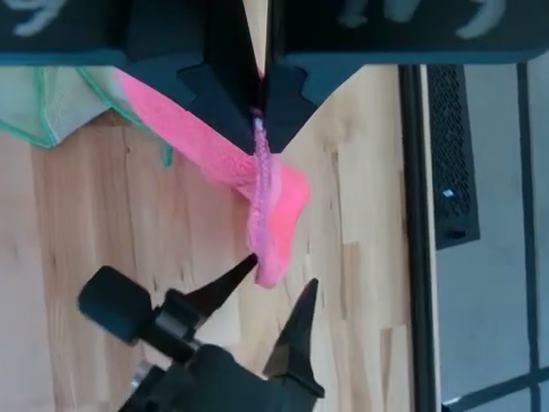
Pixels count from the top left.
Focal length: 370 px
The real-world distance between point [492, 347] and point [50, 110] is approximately 74.9 in.
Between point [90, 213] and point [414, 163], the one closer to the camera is point [90, 213].
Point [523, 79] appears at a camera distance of 64.9 in.
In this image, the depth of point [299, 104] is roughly 2.9 in.
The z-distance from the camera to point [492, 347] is 63.8 in.
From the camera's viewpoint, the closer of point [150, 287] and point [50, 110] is point [50, 110].
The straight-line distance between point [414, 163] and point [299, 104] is 16.6 in.
